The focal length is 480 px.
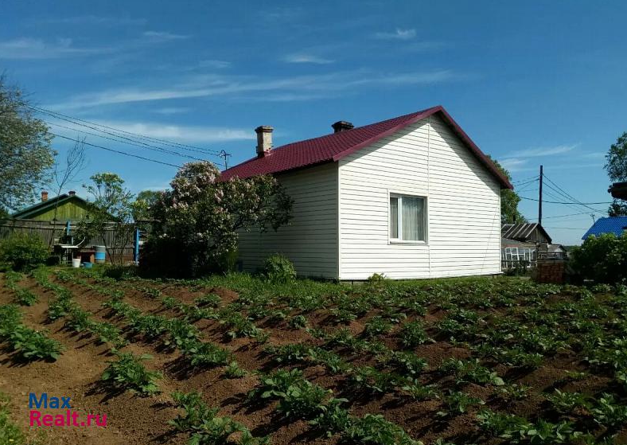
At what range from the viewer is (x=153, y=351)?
6.48 meters

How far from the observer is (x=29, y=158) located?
26.1 meters

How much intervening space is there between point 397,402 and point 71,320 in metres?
6.23

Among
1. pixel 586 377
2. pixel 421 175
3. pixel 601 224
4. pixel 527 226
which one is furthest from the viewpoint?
pixel 527 226

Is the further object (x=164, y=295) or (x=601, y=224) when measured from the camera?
(x=601, y=224)

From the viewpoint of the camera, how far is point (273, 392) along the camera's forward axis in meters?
4.46

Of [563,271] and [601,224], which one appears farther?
[601,224]

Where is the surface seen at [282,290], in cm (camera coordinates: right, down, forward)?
(-65, 144, 1005)

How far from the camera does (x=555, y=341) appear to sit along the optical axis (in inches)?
217

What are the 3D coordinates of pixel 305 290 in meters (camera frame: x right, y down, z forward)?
(-0.16, 1.44, 10.19)

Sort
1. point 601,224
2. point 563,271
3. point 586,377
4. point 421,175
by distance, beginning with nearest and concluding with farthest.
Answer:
point 586,377 → point 563,271 → point 421,175 → point 601,224

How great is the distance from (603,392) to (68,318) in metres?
8.14

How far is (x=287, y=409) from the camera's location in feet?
13.8

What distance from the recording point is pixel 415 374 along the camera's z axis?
497 cm

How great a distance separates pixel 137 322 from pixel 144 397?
9.20ft

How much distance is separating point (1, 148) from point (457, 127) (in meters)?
23.6

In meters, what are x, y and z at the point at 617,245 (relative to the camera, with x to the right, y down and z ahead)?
(6.61, 0.50, 10.33)

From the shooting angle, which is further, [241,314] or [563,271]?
[563,271]

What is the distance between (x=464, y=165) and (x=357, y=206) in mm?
4942

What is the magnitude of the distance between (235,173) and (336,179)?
19.7 feet

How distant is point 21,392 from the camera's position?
18.1 feet

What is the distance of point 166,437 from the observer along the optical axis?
13.6ft

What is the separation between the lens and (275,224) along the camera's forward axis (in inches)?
516
